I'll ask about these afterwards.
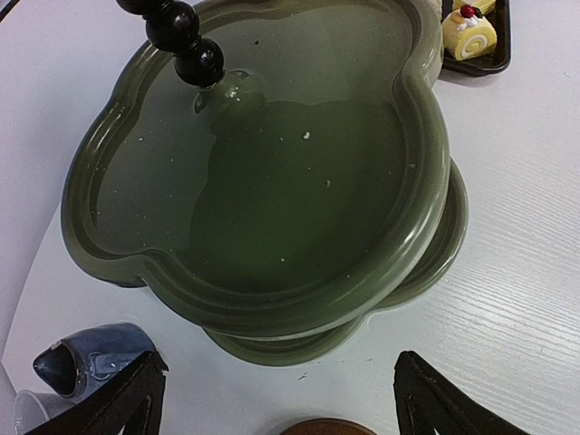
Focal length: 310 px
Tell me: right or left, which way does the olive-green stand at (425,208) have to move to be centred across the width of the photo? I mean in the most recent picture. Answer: left
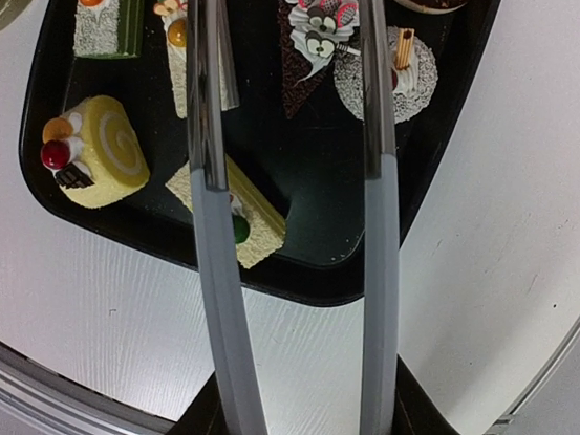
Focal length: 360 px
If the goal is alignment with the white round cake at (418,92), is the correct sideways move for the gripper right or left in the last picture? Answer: right
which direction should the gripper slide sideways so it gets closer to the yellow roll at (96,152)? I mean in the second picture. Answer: left
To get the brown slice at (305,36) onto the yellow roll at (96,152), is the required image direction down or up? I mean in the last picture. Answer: down
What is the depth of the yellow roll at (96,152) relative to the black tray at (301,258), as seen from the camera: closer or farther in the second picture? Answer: closer
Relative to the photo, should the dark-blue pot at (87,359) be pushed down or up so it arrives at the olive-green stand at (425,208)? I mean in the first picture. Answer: up
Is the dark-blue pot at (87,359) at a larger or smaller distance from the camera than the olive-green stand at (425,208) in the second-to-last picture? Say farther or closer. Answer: farther
